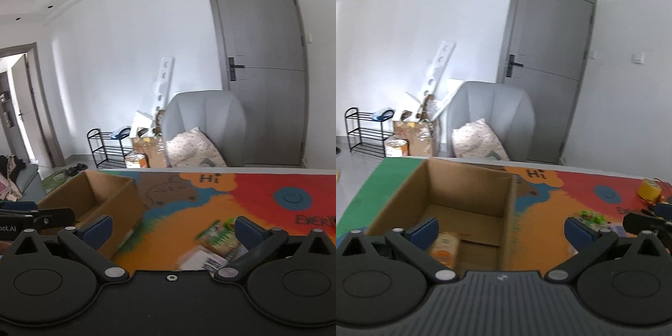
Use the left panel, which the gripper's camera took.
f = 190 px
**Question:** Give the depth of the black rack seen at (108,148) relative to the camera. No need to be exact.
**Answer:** Around 255 centimetres.

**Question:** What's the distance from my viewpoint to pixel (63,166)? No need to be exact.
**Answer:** It's about 274 centimetres away.

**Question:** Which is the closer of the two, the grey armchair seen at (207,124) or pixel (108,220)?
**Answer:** Pixel (108,220) is nearer.

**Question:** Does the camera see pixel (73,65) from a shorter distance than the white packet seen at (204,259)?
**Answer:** No

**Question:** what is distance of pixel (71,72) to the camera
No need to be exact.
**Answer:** Roughly 220 centimetres from the viewpoint.

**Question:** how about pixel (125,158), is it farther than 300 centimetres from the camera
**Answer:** No

